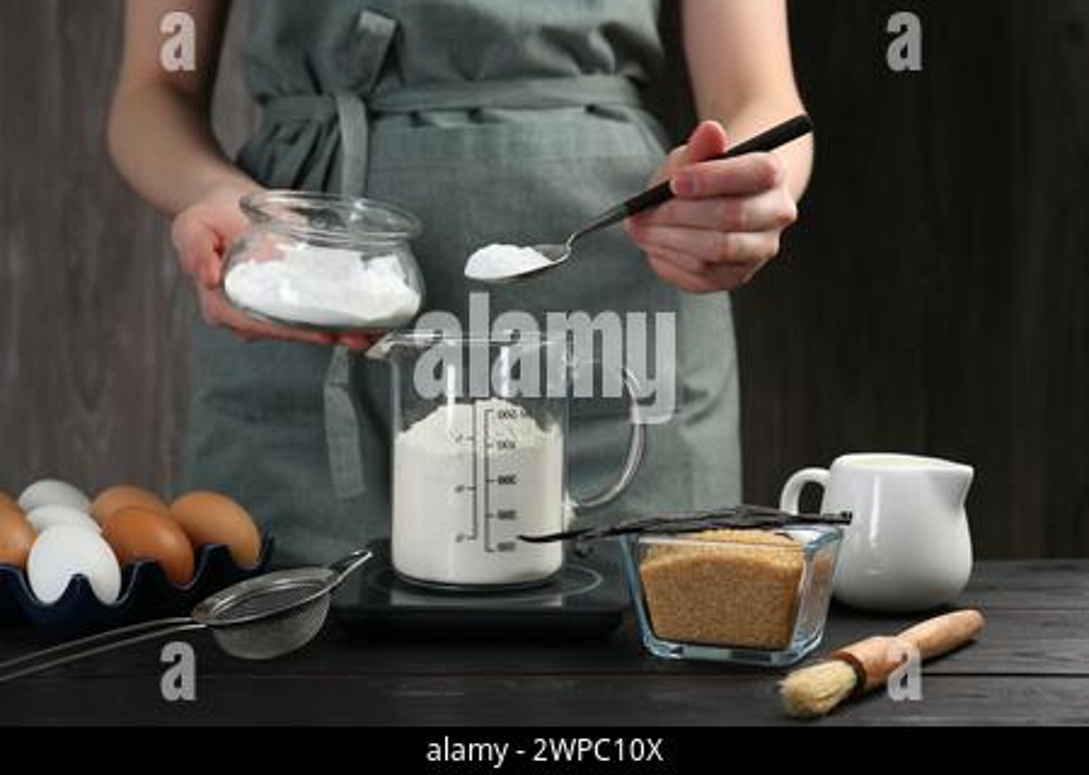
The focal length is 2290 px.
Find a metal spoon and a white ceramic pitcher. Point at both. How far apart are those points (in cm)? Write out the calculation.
Metal spoon: at (657, 197), depth ≈ 136.6 cm
White ceramic pitcher: at (896, 529), depth ≈ 125.6 cm
Offset across the image ≈ 22.8 cm
Depth offset = 136.6 - 125.6 = 11.0 cm
Straight-line distance = √(offset across the image² + depth offset²) = √(22.8² + 11.0²) = 25.3 cm
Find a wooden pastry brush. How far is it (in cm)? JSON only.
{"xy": [872, 662], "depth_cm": 111.5}
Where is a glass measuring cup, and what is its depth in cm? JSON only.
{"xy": [485, 456], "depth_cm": 122.4}
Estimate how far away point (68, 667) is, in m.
1.159
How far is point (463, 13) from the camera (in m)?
1.584
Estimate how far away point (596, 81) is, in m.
1.631
